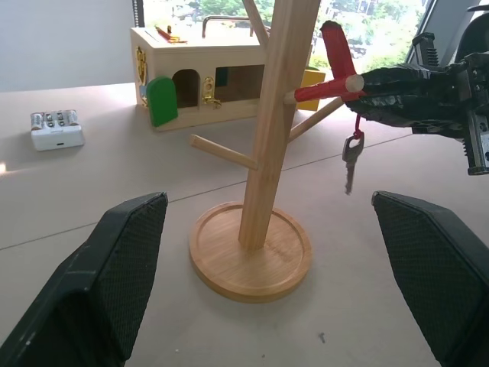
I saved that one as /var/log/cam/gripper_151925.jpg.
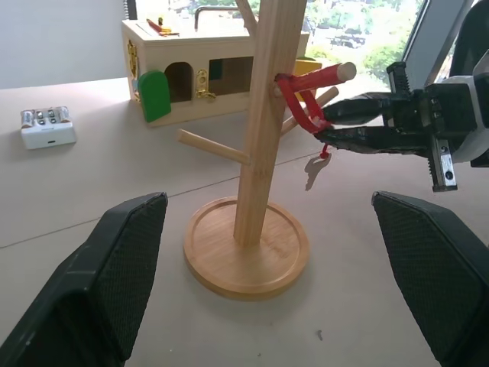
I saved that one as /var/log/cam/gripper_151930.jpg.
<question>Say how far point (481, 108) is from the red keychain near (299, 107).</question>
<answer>143 millimetres</answer>
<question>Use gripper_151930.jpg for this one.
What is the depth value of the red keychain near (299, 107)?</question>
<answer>205 millimetres</answer>
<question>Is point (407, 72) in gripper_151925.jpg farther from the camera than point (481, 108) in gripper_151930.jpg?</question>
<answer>No</answer>
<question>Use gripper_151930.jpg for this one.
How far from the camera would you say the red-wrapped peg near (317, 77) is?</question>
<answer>182 millimetres</answer>
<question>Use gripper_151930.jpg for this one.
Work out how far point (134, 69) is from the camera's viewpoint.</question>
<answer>486 millimetres</answer>
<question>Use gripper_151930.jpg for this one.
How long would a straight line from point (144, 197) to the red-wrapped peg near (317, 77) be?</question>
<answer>137 millimetres</answer>
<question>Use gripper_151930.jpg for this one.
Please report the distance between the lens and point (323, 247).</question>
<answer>306 millimetres</answer>
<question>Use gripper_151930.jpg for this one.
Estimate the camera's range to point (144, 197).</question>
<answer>89 millimetres</answer>
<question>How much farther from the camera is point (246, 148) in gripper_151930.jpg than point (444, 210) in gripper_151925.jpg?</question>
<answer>164 millimetres</answer>
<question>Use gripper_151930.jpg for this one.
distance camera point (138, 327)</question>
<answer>75 millimetres</answer>
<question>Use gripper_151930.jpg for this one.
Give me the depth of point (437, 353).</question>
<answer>70 millimetres</answer>
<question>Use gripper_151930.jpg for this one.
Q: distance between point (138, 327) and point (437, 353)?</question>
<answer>72 millimetres</answer>
